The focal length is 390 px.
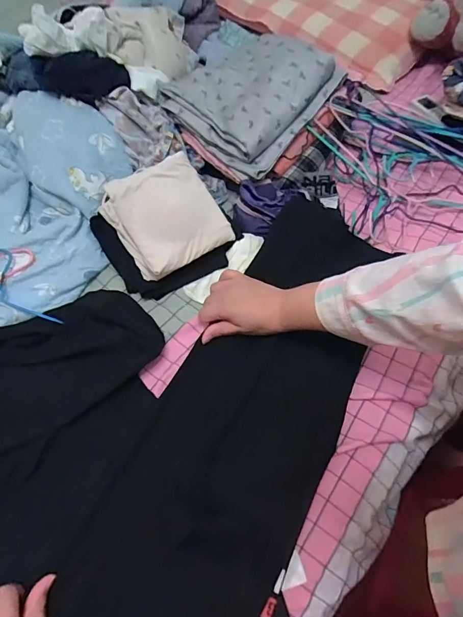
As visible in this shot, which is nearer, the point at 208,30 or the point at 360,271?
the point at 360,271

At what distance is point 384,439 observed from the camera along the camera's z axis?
49.8 cm

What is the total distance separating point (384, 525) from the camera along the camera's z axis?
495mm

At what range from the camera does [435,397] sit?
541 millimetres

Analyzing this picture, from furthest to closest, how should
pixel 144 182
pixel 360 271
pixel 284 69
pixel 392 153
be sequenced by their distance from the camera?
pixel 392 153
pixel 284 69
pixel 144 182
pixel 360 271

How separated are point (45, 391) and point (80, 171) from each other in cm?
36.3

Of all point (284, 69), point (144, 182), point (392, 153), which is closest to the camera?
point (144, 182)

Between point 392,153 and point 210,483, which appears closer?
point 210,483

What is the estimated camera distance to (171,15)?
817mm

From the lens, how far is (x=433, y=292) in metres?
0.36

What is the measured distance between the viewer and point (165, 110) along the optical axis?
0.69 metres

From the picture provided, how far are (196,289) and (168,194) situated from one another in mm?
158

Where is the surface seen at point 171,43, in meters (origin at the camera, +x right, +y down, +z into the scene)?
(-0.112, -0.494, 0.730)

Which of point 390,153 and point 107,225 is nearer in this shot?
point 107,225

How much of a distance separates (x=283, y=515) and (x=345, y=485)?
0.08 metres

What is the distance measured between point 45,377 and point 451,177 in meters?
0.76

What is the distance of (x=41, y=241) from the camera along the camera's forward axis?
614 mm

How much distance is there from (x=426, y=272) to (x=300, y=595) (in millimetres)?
356

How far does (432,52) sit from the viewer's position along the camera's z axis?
867 millimetres

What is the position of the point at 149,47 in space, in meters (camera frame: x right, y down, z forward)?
(-0.145, -0.462, 0.694)

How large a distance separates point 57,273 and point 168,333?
0.20 metres

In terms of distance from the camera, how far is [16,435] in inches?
18.60

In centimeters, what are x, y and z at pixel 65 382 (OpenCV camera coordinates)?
(-21.7, 9.6, 51.2)
